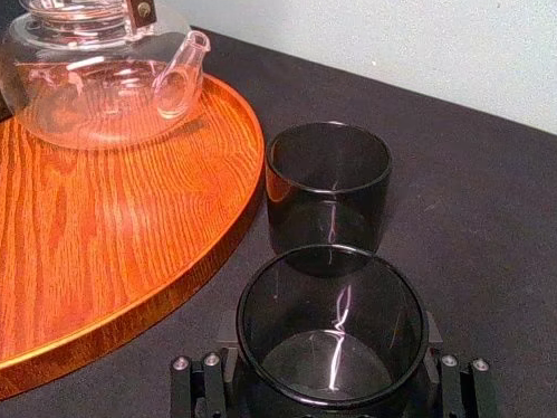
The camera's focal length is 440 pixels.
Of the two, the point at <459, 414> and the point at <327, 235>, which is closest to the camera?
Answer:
the point at <459, 414>
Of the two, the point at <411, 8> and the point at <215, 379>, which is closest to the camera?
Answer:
the point at <215, 379>
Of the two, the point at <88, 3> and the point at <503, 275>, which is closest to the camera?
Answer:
the point at <503, 275>
